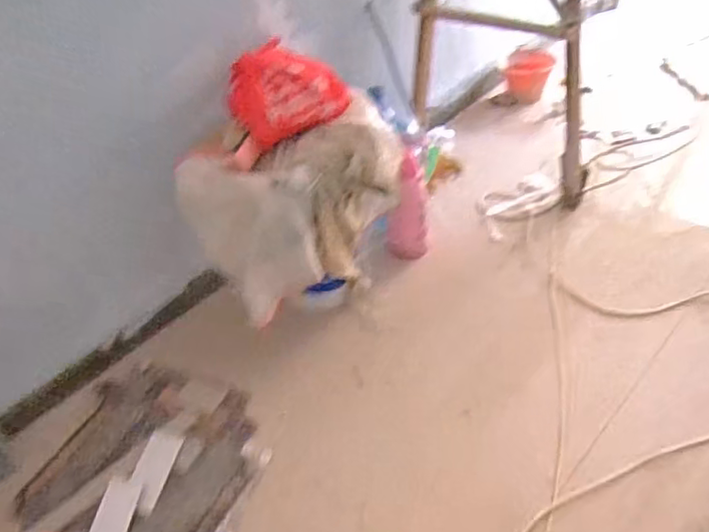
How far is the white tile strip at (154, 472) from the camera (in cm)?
154.7
